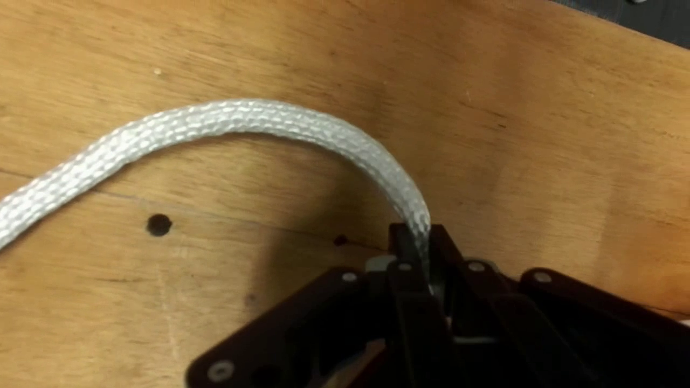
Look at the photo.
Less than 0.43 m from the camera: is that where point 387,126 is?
yes

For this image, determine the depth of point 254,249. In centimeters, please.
17.3 cm

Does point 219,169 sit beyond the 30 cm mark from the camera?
no

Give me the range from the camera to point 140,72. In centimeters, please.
16.8 cm

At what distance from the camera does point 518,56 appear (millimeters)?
202 mm

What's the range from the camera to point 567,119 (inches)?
8.1 in

